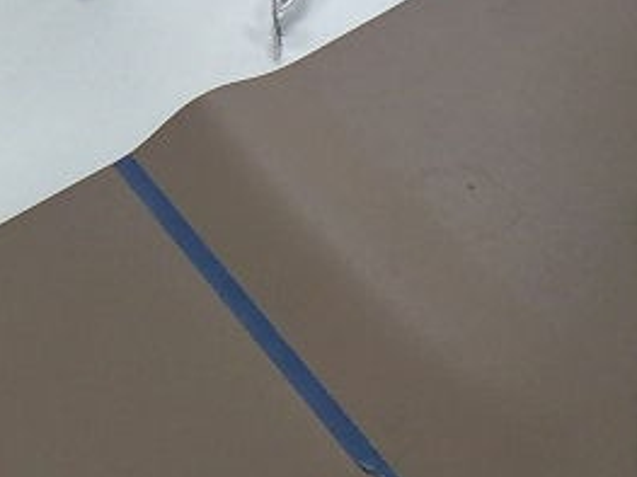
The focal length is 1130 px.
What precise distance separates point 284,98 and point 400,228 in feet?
0.323

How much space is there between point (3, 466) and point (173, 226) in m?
0.132

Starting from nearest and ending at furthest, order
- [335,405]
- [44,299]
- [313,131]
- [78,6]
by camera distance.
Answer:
[335,405] → [44,299] → [313,131] → [78,6]

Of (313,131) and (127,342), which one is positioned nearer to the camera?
(127,342)

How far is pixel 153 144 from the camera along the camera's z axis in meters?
0.552

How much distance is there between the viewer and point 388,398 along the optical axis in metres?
0.463

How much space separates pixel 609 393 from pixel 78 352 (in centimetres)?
22.5

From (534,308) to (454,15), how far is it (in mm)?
181

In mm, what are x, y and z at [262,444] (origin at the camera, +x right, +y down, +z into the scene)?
(-23, 84, 456)

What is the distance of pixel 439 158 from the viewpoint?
53.6 centimetres

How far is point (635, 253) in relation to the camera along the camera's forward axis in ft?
1.632

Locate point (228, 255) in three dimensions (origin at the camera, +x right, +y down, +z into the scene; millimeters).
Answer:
(-40, 8, 511)

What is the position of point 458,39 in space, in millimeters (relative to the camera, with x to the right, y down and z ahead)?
(72, -101, 580)

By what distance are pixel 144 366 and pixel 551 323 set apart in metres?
0.175

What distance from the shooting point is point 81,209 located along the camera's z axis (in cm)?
53.1

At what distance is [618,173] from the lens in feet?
1.718

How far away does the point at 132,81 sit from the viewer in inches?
28.38

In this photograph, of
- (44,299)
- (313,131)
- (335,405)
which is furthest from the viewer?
(313,131)

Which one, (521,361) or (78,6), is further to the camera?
(78,6)

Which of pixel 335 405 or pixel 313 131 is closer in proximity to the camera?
pixel 335 405

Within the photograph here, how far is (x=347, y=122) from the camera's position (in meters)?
0.553

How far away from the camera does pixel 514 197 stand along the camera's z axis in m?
0.520

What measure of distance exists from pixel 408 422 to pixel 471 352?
4.3 centimetres
